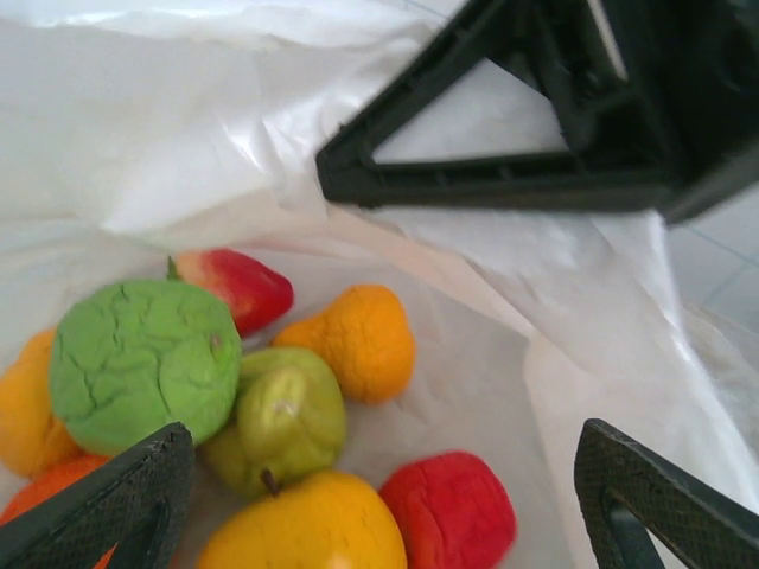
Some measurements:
### 10 centimetres forward along the gripper axis — would that still leave it short of the fruits near [285, 415]? Yes or no?
no

### Which direction and how far sideways to align the fingertips with the fruits near [285, 415]? (in centimeters)
left: 3.8

